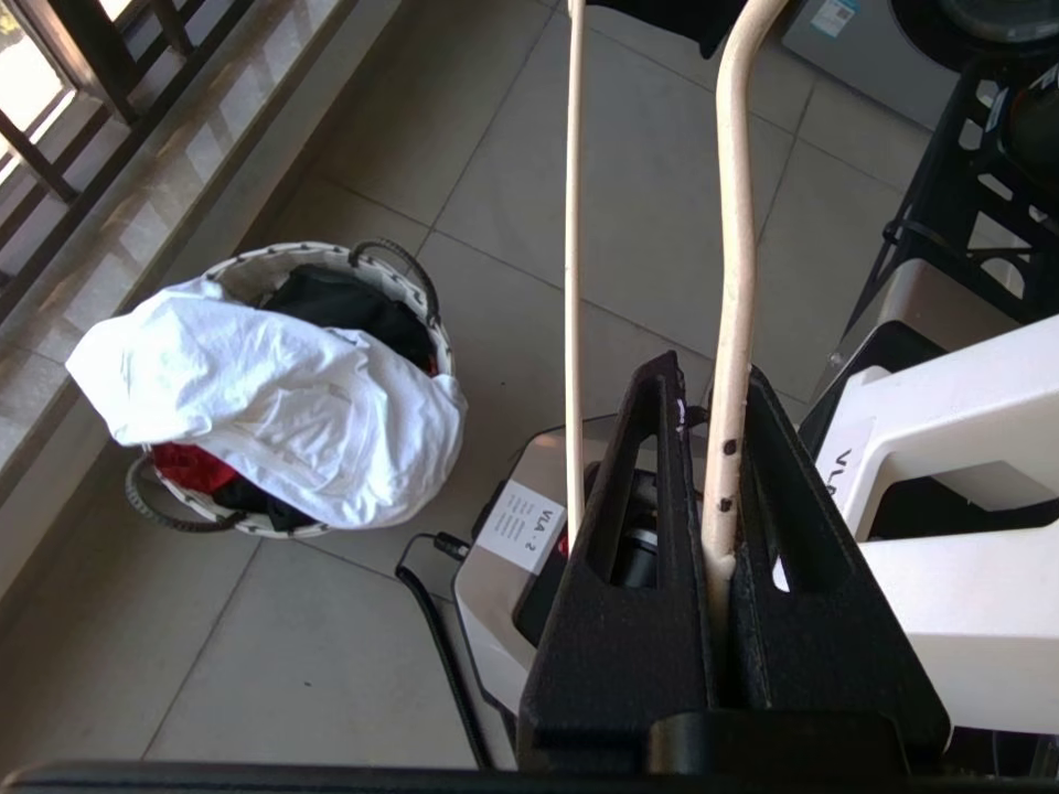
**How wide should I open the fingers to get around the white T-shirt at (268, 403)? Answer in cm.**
About 19.1 centimetres, judging by the image.

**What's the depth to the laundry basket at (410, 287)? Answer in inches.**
36.2 inches, roughly.

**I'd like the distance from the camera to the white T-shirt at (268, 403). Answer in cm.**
About 78.8 centimetres.

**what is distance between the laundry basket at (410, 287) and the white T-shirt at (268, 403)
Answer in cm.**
It's about 23.1 centimetres.

